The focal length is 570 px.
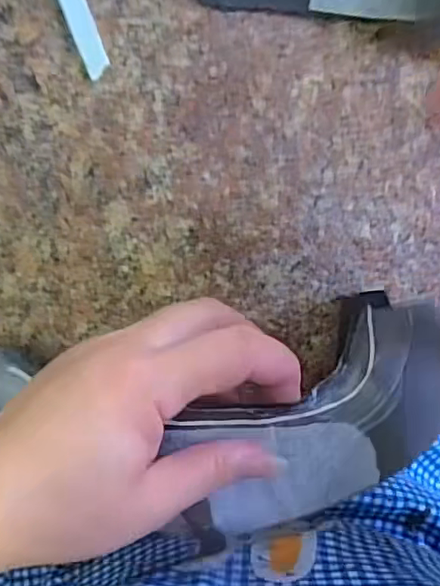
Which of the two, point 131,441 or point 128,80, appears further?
point 128,80

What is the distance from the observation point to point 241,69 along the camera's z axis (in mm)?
313

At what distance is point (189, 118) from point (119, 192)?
5.0 centimetres

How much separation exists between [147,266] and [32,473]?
0.507ft

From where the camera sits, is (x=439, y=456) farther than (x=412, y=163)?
Yes

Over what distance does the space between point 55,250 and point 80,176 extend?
0.04 metres

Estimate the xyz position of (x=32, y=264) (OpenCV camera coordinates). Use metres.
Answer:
(-0.098, -0.013, 0.300)

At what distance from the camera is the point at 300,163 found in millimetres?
309

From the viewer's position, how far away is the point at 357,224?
30.6 cm

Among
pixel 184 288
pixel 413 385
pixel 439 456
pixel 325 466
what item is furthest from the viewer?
pixel 439 456

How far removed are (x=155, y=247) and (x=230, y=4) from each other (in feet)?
0.40

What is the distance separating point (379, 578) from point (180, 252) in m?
0.18

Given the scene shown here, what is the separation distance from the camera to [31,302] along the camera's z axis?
0.980ft

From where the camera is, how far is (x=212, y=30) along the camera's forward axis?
0.32m

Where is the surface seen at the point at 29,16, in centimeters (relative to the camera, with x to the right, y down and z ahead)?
(-9.6, -13.4, 31.3)

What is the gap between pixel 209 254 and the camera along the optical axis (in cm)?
30.3

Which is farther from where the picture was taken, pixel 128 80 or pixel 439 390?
pixel 128 80

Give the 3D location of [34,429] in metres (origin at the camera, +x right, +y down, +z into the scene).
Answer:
(-0.057, 0.042, 0.169)

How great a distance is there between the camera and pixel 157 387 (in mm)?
178

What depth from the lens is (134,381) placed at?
0.577 feet

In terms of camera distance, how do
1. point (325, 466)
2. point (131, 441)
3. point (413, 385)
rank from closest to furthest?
point (131, 441)
point (325, 466)
point (413, 385)

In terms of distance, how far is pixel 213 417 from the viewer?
0.719ft

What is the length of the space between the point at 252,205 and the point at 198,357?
0.14 meters
